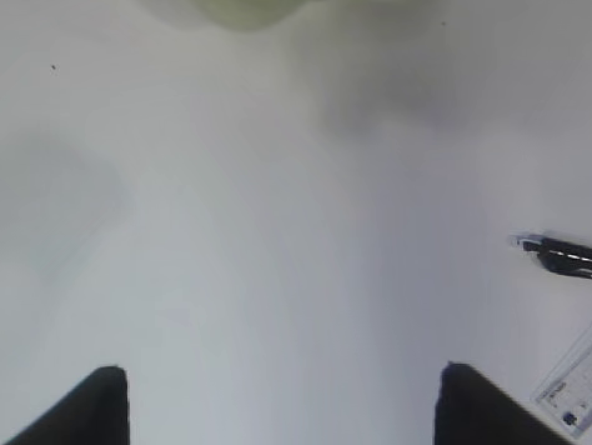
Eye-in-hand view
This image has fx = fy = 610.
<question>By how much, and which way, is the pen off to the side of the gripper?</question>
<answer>right 14.8 centimetres</answer>
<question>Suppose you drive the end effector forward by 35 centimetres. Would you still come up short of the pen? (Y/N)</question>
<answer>N</answer>
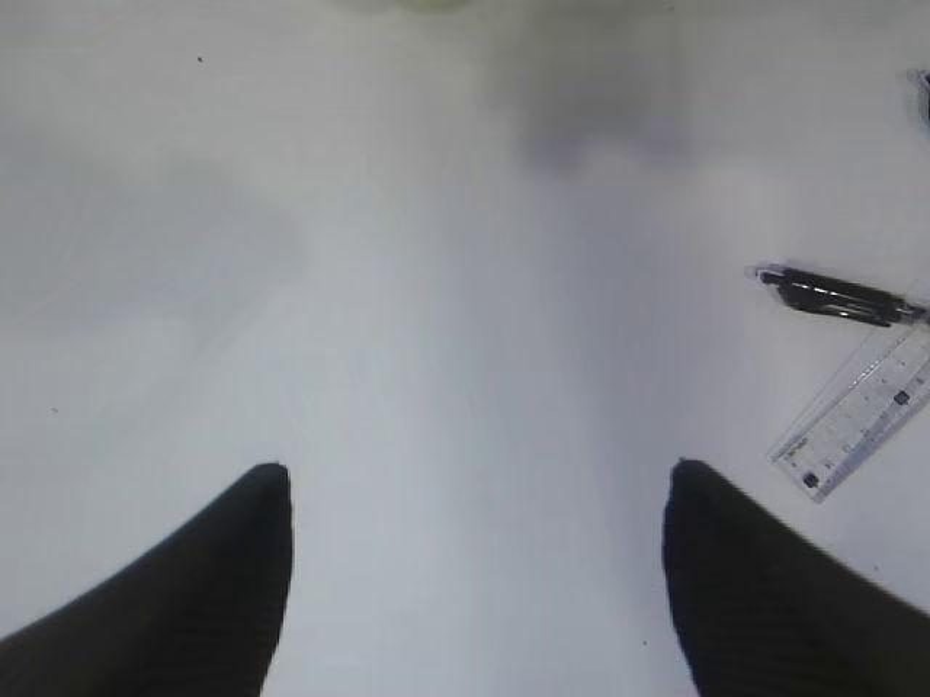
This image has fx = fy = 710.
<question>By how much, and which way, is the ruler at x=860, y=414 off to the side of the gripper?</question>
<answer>right 16.3 centimetres</answer>
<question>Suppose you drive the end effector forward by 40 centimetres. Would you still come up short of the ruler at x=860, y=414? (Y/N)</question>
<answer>N</answer>
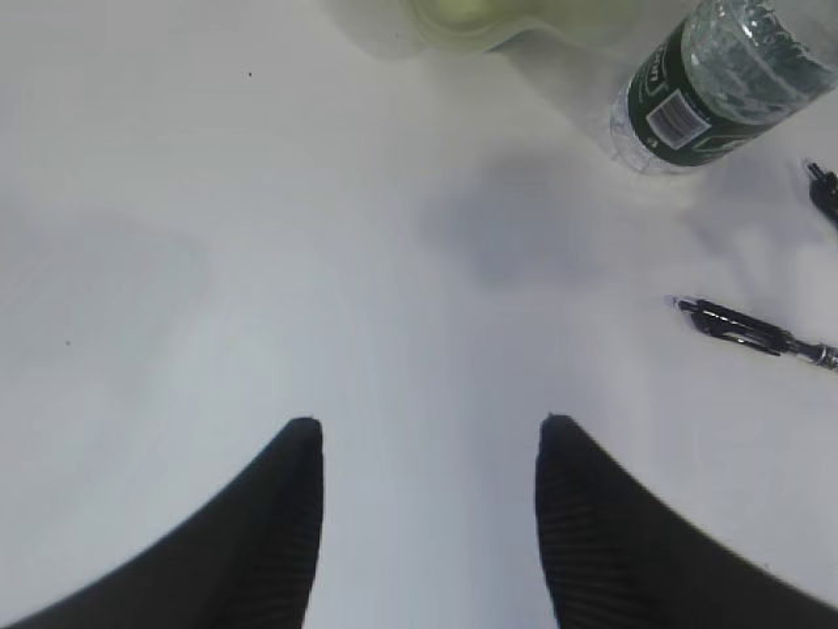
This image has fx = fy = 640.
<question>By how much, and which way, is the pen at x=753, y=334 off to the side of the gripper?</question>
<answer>right 16.7 centimetres</answer>
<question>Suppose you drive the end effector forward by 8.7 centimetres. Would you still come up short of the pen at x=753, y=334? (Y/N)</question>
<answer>Y</answer>
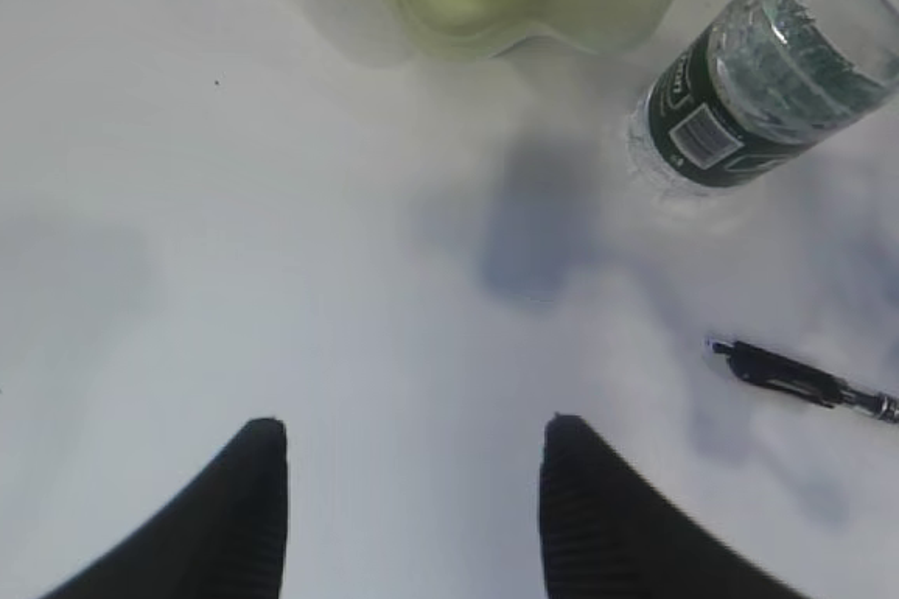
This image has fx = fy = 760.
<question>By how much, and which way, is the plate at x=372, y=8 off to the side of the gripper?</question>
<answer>left 1.8 centimetres</answer>
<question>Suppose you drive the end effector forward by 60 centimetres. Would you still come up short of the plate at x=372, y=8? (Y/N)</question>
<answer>N</answer>
